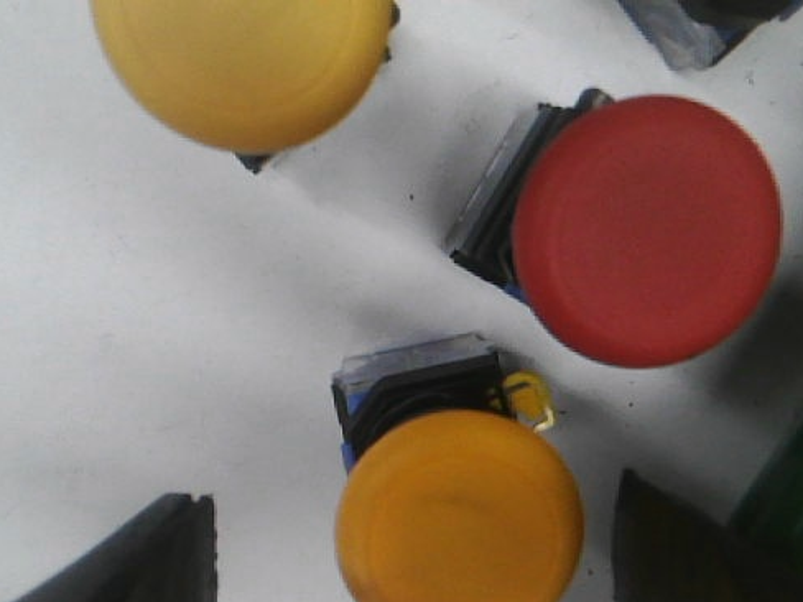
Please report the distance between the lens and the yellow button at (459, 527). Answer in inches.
Approx. 4.8 in.
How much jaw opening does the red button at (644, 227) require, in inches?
Approx. 1.5 in.
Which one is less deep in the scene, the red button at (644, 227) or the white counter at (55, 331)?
The red button.
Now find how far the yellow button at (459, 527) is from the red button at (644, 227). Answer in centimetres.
Approx. 5.1 cm.
